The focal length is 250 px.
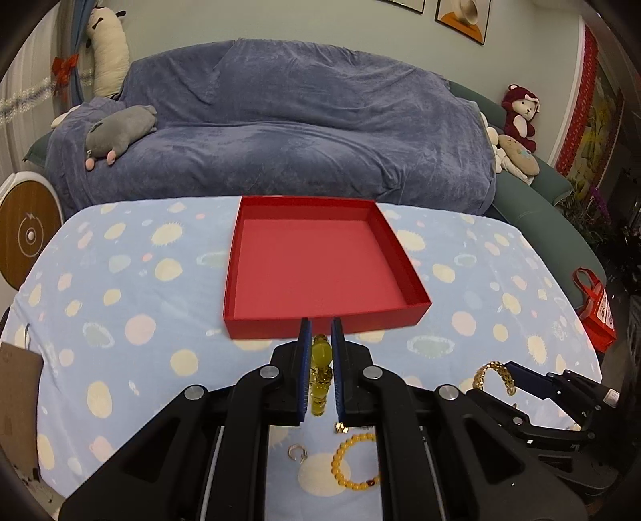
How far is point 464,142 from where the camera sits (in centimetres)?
107.9

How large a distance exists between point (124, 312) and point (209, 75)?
133.9cm

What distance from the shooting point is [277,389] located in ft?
0.236

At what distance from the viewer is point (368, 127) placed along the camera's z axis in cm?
111.9

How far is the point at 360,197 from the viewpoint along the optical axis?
3.148 feet

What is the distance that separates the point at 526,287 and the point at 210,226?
65.9 cm

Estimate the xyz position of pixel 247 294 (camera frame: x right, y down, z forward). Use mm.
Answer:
(-96, 44, 311)

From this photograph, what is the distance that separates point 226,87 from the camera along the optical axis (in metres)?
0.971

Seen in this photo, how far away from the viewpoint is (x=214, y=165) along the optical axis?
780mm

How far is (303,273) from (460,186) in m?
1.005

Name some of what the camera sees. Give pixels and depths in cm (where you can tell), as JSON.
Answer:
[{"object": "yellow-green bead bracelet", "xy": [321, 355]}, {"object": "red box", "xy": [321, 321], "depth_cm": 24.6}, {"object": "grey plush toy", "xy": [120, 134]}, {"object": "small ring", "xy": [297, 453]}, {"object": "red bag", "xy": [597, 313]}, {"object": "blue cover", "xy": [281, 140], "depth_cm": 87.7}]

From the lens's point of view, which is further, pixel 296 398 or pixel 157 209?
pixel 157 209

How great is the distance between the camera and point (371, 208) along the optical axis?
44.6 cm

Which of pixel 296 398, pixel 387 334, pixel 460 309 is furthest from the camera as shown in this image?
pixel 460 309

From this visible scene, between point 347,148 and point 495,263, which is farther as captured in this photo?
point 347,148

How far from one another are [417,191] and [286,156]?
560mm

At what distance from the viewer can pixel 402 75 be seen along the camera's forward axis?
1.144 metres

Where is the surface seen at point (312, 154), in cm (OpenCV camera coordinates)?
(-3.1, -39.5, 85.7)
